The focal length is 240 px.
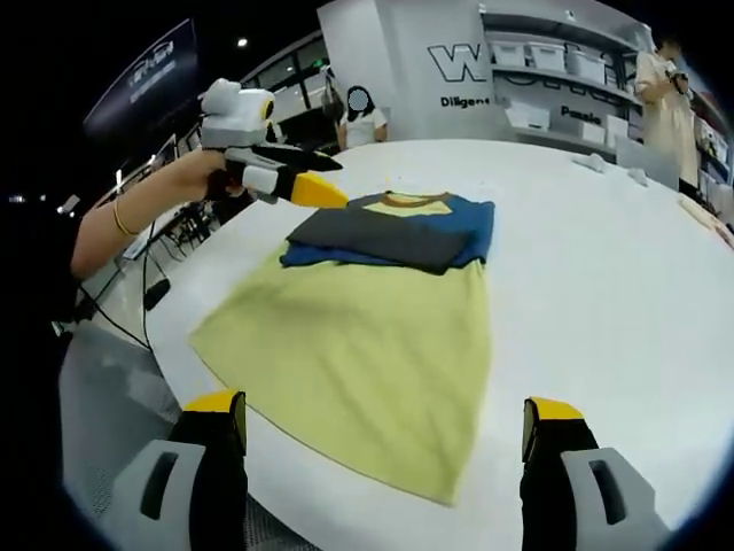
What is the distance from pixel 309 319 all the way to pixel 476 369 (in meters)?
0.175

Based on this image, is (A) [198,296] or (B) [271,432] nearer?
(B) [271,432]

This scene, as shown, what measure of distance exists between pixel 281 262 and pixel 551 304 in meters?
0.358

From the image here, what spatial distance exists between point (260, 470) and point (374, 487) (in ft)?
0.311

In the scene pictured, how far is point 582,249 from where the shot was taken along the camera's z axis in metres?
0.244

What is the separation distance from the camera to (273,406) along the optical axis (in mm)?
182

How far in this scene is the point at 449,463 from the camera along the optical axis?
126mm

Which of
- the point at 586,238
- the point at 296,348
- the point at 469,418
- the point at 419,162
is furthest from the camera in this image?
the point at 419,162

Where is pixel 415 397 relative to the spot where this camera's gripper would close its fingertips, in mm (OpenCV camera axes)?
(15, 28, 42)

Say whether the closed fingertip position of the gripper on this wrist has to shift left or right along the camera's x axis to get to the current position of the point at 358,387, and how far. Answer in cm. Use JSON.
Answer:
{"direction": "left", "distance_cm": 2.9}

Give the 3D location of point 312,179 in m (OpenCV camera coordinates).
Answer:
(-0.056, -0.089, 0.179)

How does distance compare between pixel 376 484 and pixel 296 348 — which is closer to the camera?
pixel 376 484

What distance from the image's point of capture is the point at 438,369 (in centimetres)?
18.3

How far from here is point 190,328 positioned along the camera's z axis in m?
0.288

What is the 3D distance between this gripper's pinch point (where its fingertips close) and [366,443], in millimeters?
64

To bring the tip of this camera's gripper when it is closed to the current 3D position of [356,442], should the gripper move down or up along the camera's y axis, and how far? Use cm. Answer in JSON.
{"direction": "down", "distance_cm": 5.7}

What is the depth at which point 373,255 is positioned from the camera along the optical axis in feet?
1.016

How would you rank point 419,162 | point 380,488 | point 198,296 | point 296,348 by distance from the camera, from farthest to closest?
point 419,162 → point 198,296 → point 296,348 → point 380,488

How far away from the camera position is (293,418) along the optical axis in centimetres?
17.1

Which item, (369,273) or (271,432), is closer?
(271,432)

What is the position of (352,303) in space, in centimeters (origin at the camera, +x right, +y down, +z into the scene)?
(-3.0, 1.6, 25.8)

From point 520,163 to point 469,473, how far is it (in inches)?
28.18

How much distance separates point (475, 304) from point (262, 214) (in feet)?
1.949

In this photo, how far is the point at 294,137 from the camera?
118.72 inches

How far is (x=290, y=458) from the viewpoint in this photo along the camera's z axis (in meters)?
0.145

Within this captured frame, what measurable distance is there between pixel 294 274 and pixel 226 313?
0.380 ft

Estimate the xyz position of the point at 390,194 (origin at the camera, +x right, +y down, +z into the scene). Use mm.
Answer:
(20, -185, 455)
